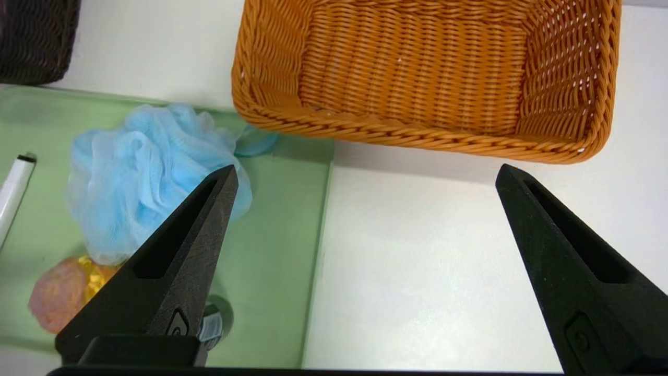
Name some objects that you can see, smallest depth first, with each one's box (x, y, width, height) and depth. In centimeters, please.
blue mesh bath sponge: [66, 104, 186, 161]; 24.6 cm
pink and yellow object: [28, 256, 92, 78]; 28.9 cm
brown wicker basket: [232, 0, 389, 163]; 33.1 cm
black wicker basket: [0, 0, 80, 85]; 33.4 cm
green tray: [0, 87, 333, 281]; 34.0 cm
white marker: [0, 153, 37, 96]; 35.0 cm

